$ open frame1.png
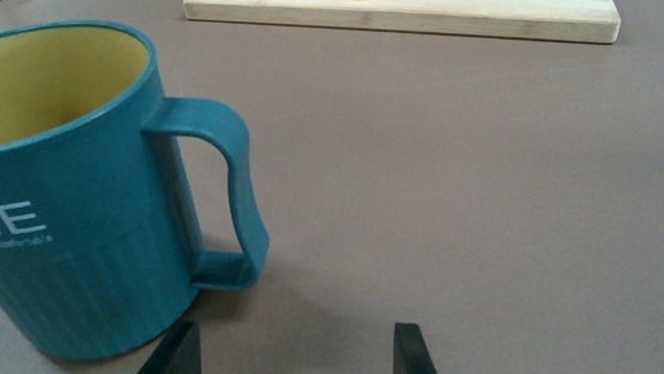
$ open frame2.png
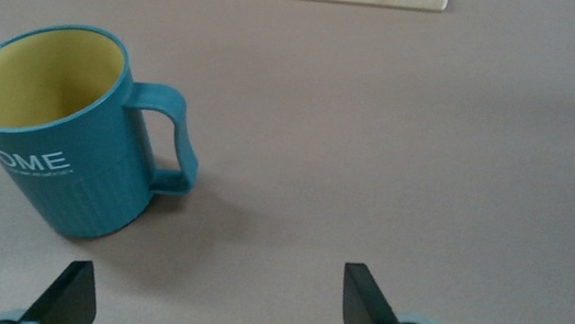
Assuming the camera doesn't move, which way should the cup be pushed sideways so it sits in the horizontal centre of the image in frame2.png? right
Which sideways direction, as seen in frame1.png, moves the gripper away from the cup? right
